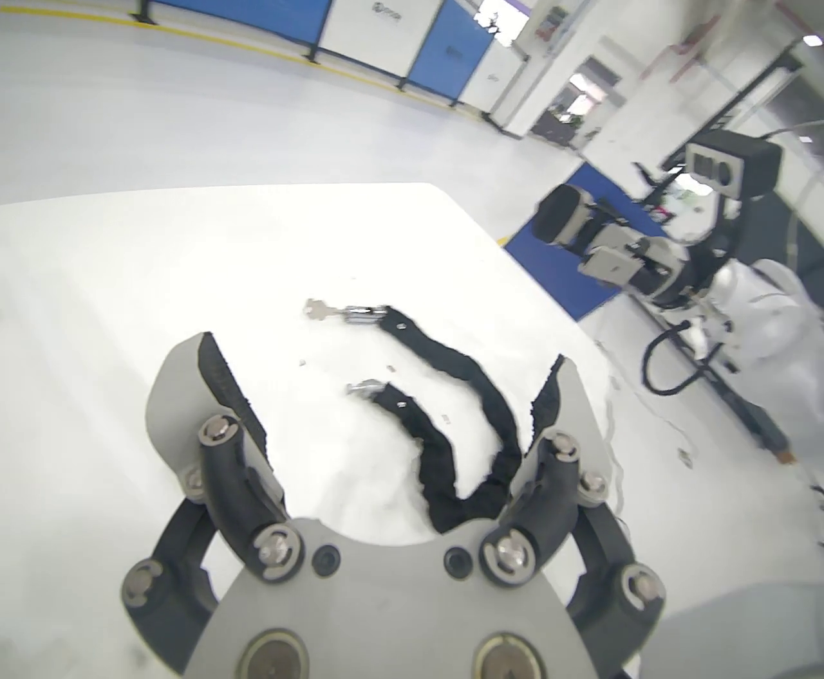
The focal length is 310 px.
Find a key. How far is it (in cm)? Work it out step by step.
Location: (316, 310)
Endpoints: (304, 308), (342, 312)
Span in pixels = √((342 - 304)² + (312 - 308)²) = 38 px
Real span ≈ 4.2 cm
Depth = focal length · real span / span in pixels = 310 · 4.2 / 38 = 34.3 cm
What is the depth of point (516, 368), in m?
0.465
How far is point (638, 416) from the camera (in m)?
2.018
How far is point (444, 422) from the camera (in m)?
0.334
